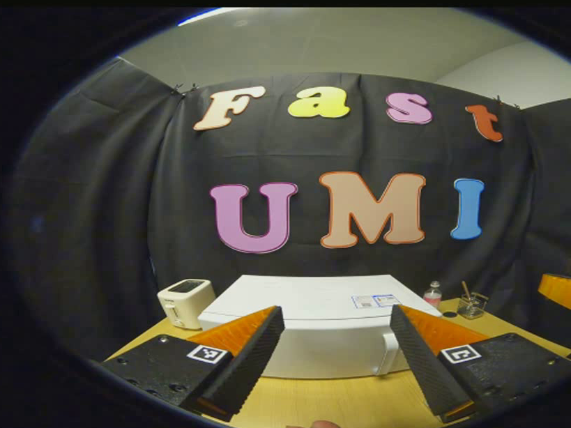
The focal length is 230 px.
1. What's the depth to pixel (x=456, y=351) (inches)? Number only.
1.8
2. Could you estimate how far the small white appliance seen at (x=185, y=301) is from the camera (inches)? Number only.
19.8
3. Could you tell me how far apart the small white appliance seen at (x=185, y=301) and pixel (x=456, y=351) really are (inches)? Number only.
23.5
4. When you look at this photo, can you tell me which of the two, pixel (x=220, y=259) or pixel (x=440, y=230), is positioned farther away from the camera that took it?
pixel (x=220, y=259)
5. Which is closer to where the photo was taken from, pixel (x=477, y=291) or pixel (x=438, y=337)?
pixel (x=438, y=337)
